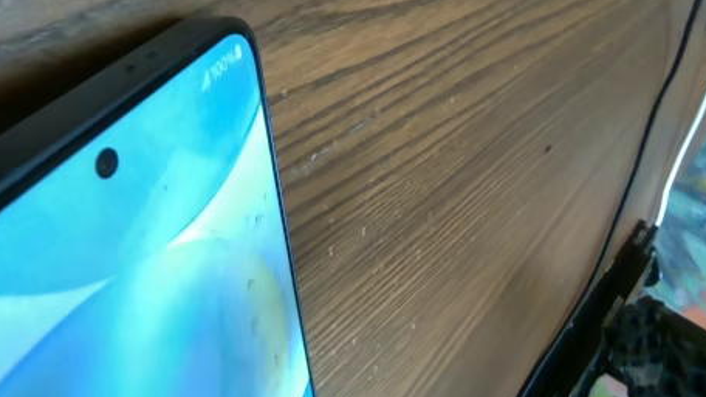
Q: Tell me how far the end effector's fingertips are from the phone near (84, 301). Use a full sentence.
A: From the fingertips, the distance to the phone near (84, 301) comes to 5.1 cm.
